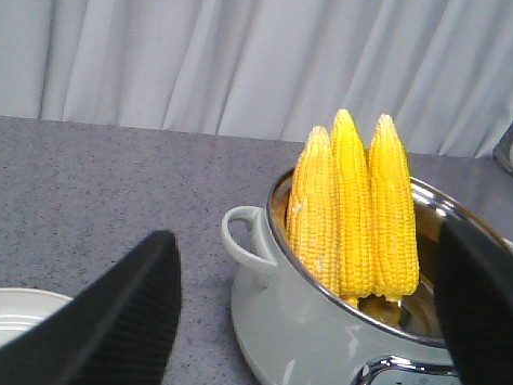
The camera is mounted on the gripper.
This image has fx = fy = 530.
<question>Which image half, left or right, should the arm drop a lid in so it is on the other side from the corn?
A) left B) right</question>
<answer>A) left</answer>
<question>Should the operator aim the camera further left or right to frame the corn in the middle?
A) right B) left</question>
<answer>A) right</answer>
